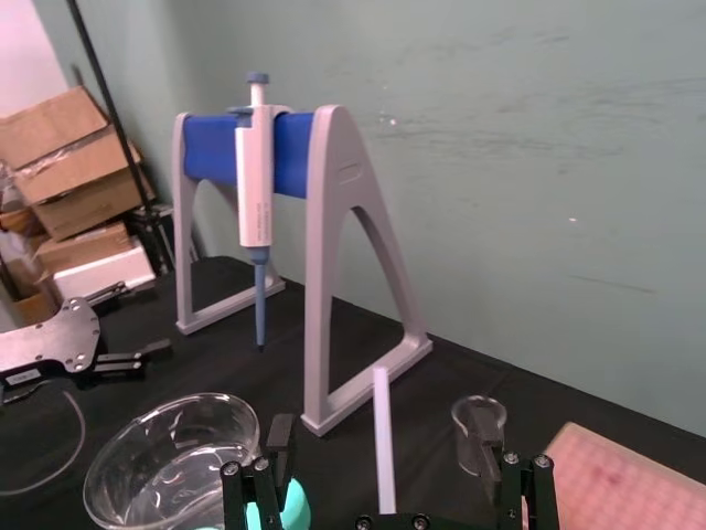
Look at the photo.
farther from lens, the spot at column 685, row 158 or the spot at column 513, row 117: spot at column 513, row 117
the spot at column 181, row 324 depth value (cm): 58.7
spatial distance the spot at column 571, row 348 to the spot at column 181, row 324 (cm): 59.4
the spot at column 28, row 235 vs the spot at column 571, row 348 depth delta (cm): 110.4
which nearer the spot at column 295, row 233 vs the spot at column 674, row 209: spot at column 674, row 209
